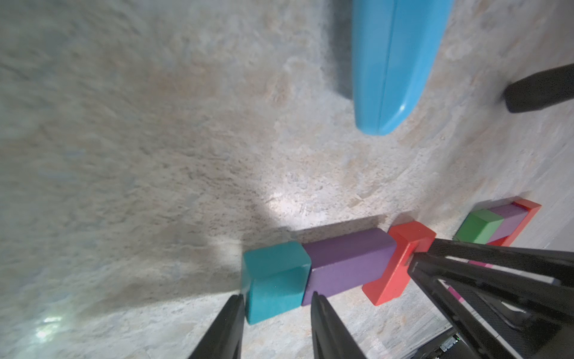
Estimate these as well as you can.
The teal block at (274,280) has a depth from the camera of 8.6cm.
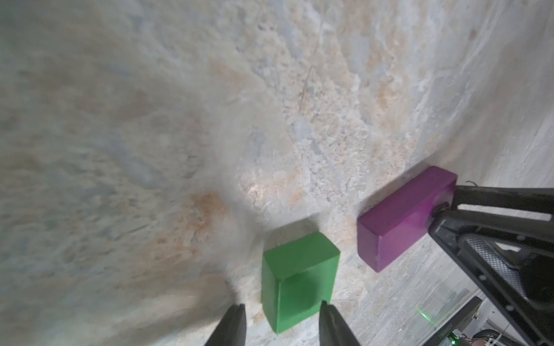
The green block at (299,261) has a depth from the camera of 8.5cm.
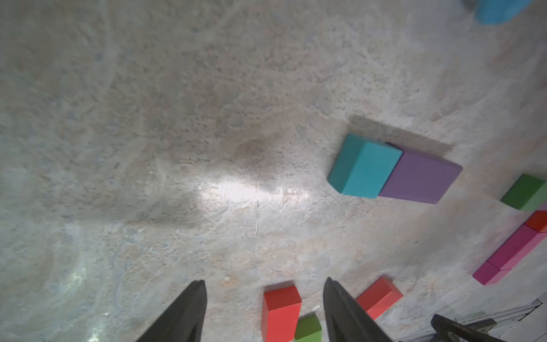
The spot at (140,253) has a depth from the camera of 10.9cm.
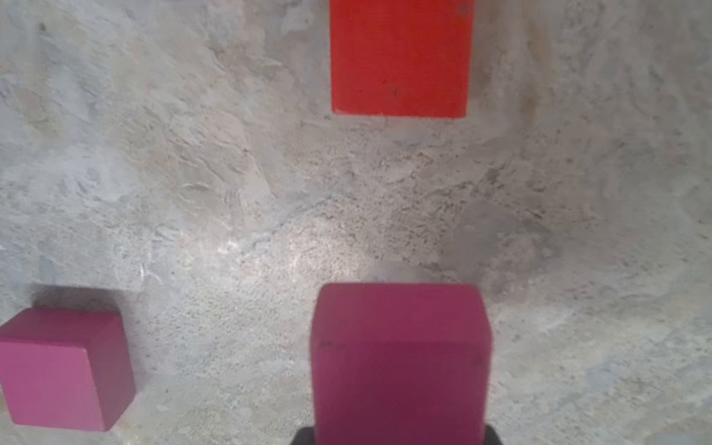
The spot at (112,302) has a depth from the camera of 14.9cm.
